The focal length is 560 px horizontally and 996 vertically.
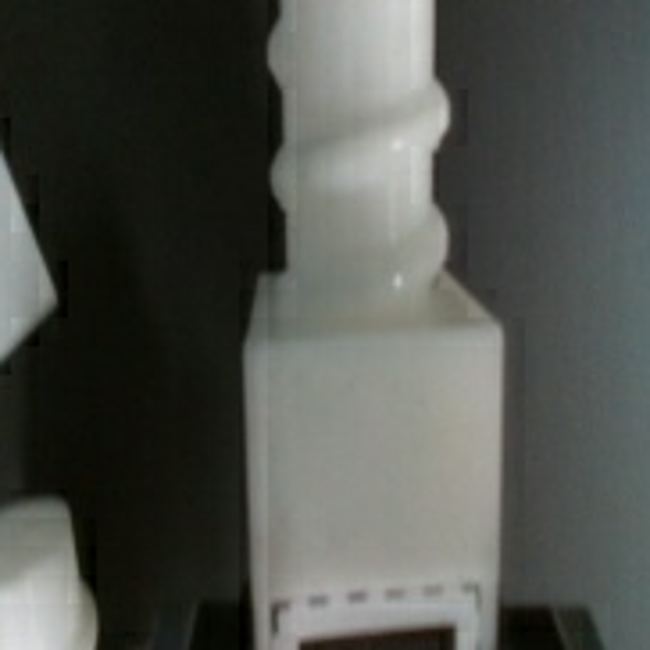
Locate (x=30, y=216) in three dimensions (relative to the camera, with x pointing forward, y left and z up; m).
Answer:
(0.113, 0.058, 0.012)

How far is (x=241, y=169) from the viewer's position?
0.115 meters

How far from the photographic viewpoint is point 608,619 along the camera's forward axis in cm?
13.8

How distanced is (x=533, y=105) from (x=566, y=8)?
0.040 feet

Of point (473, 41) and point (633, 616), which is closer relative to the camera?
point (473, 41)

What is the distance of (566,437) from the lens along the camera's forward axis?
13.0cm

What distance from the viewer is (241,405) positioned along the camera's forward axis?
0.400 ft

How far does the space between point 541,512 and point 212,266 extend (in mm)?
82

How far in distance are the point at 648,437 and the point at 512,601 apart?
0.038 metres

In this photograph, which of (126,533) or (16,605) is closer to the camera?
(16,605)

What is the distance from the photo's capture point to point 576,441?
0.130 m

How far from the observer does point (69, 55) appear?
0.109 meters

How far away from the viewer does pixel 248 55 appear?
112mm

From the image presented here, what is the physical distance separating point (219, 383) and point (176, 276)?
0.016 metres

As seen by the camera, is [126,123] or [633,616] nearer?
[126,123]

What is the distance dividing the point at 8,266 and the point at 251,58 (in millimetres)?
53

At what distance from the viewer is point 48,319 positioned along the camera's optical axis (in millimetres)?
116

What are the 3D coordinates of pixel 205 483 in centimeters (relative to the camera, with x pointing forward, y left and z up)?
(12.4, 2.6, -2.0)

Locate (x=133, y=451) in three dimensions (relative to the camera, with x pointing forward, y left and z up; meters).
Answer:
(0.122, 0.041, -0.015)

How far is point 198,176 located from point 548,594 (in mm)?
98

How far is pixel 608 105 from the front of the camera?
0.391 ft
